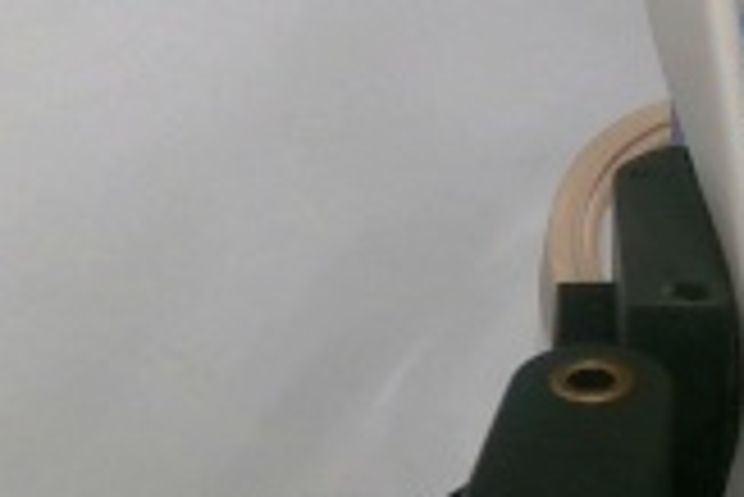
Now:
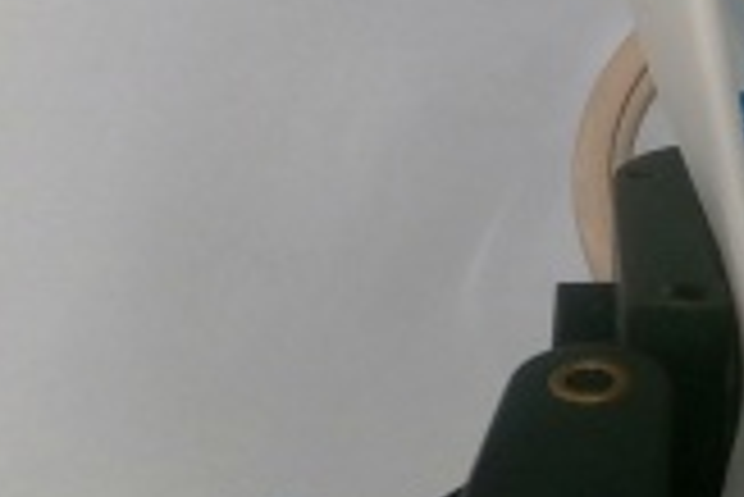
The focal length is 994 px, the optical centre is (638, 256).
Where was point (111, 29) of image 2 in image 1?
[88, 125]
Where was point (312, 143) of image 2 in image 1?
[260, 252]
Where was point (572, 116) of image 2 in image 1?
[514, 269]
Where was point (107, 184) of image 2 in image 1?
[39, 255]
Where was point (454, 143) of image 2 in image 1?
[398, 274]
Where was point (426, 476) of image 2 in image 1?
out of view
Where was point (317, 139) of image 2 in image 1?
[266, 249]
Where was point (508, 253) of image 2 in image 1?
[433, 377]
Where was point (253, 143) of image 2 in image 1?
[201, 243]
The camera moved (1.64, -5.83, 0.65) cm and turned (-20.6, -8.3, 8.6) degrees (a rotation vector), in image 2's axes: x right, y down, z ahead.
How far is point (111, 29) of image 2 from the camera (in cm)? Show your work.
Match in image 1: (88, 125)
Lens distortion: small
With the camera's turn undone = (88, 125) rotated by (20.6, 8.3, -8.6) degrees = (179, -168)
Disparity in y = -168 − 29 = -197 px
Pixels from centre = -168 − 256 = -424 px
Depth = (focal length × move down − pixels from centre × move ahead) / disparity = (994 × (-5.83) − (-424) × 0.65) / (-197) = (-5795.02 − (-275.6)) / (-197) = -5519.42 / (-197) = 28.0 cm
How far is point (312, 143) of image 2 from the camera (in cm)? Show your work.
Match in image 1: (260, 252)
Lens distortion: small
With the camera's turn undone = (260, 252) rotated by (20.6, 8.3, -8.6) degrees = (378, -64)
Disparity in y = -64 − 143 = -207 px
Pixels from centre = -64 − 256 = -320 px
Depth = (focal length × move down − pixels from centre × move ahead) / disparity = (994 × (-5.83) − (-320) × 0.65) / (-207) = (-5795.02 − (-208)) / (-207) = -5587.02 / (-207) = 27.0 cm
